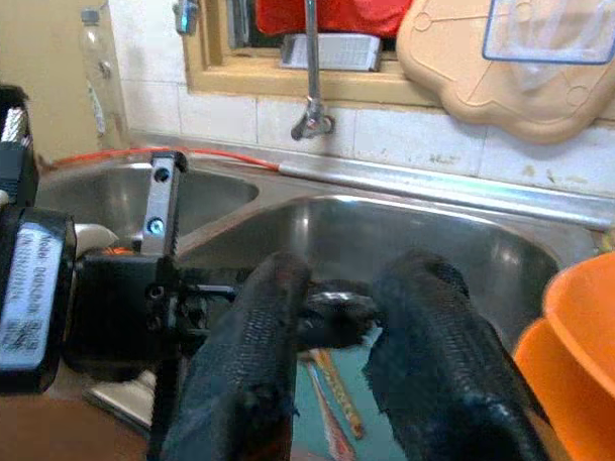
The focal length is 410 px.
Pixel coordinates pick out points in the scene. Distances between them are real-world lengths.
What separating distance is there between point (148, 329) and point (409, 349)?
94mm

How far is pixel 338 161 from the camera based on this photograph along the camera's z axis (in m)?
0.650

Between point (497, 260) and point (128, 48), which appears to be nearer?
point (497, 260)

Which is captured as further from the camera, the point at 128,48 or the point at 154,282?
the point at 128,48

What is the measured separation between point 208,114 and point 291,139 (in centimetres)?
19.1

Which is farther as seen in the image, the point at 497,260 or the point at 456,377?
the point at 497,260

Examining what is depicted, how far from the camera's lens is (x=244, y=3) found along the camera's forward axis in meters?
0.732

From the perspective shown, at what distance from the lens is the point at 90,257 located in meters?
0.133

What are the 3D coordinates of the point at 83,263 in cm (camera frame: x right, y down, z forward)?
(-7.3, 1.1, 13.1)

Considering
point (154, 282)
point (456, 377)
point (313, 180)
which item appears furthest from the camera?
point (313, 180)

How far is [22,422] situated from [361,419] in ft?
0.769

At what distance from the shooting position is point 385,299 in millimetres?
88

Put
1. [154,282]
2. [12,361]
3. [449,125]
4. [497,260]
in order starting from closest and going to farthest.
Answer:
1. [12,361]
2. [154,282]
3. [497,260]
4. [449,125]

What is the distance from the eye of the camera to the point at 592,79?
0.449 m

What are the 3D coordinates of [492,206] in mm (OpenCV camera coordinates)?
(237, -31, 518)

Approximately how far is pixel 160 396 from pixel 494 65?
522 mm

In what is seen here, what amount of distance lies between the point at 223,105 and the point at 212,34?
5.25 inches

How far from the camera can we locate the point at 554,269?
39.4 centimetres

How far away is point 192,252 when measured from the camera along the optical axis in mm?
439

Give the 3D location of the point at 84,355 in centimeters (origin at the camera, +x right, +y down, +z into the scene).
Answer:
(-7.0, 3.9, 12.7)

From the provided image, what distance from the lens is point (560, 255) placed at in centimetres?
41.0

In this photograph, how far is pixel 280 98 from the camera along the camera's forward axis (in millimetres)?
691

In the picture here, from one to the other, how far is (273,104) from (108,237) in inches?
22.62
